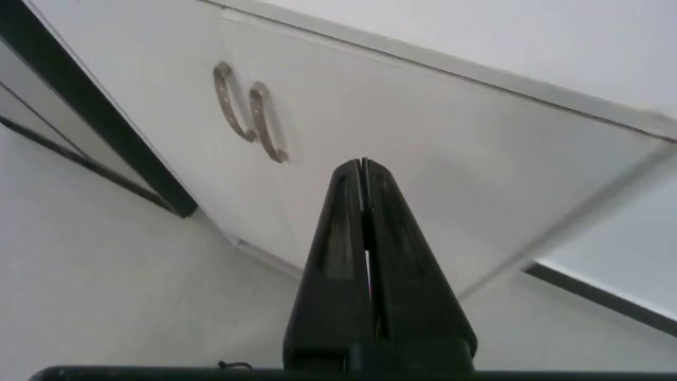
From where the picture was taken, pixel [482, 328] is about 0.880 m away.
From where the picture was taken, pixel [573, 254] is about 0.779 m away.
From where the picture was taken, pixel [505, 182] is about 0.310 m away.
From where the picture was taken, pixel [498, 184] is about 0.316 m away.
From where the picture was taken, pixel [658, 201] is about 0.539 m away.
